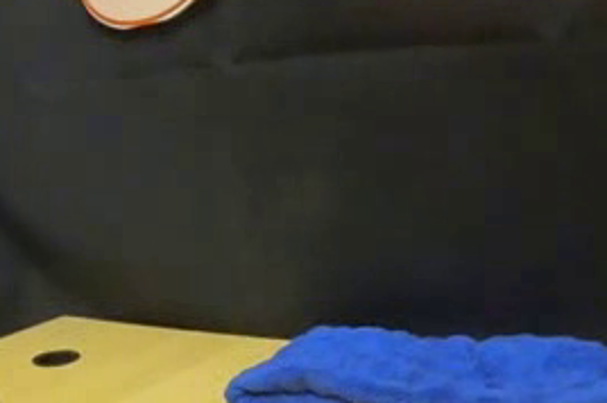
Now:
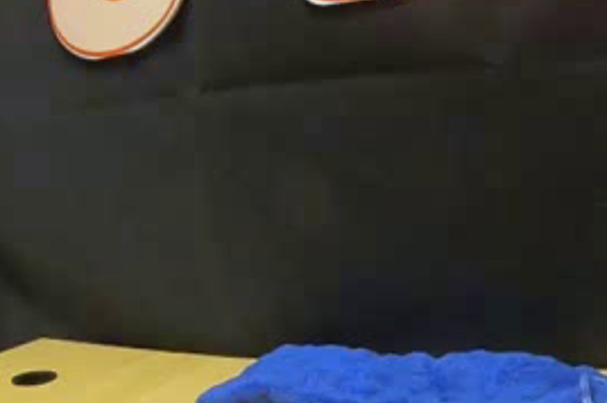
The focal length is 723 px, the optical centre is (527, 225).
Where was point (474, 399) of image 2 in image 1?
[522, 386]
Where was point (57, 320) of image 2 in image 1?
[82, 298]
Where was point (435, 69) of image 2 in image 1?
[486, 41]
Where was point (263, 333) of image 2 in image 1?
[298, 314]
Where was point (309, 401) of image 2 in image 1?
[348, 386]
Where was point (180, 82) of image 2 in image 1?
[215, 52]
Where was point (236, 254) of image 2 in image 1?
[271, 231]
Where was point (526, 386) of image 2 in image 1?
[575, 372]
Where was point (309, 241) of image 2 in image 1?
[348, 218]
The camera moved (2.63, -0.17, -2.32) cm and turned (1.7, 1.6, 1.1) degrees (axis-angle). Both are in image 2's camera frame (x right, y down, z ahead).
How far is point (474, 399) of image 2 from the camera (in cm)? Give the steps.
In image 1: (522, 386)
Lens distortion: too large to triangulate
Estimated depth ≈ 57.8 cm
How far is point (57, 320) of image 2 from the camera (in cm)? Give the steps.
In image 1: (82, 298)
Lens distortion: too large to triangulate
Estimated depth ≈ 80.0 cm
